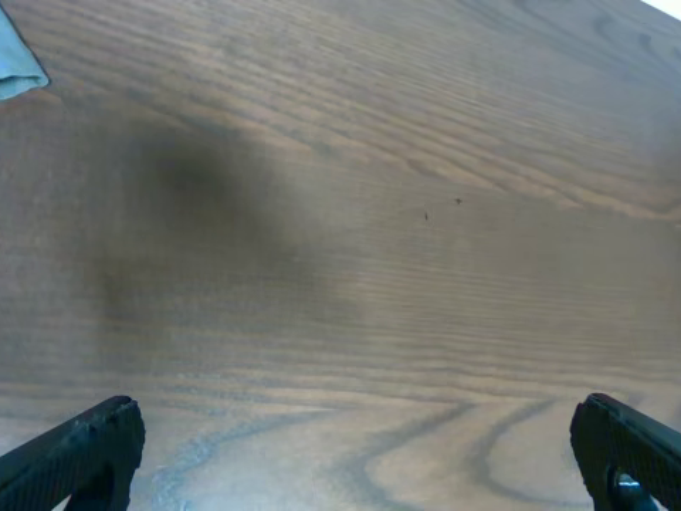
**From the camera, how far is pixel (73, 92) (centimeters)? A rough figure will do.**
I'd estimate 29 cm.

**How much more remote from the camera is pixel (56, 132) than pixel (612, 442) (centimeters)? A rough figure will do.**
20 cm behind.

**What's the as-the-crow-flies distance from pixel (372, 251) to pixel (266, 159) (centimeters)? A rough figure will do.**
Around 10 cm.

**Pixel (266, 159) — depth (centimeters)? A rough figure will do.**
Estimated at 32 cm.

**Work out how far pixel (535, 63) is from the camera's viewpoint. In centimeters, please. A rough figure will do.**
Maybe 48 cm.

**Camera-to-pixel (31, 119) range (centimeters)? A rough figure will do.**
Pixel (31, 119) sits about 27 cm away.

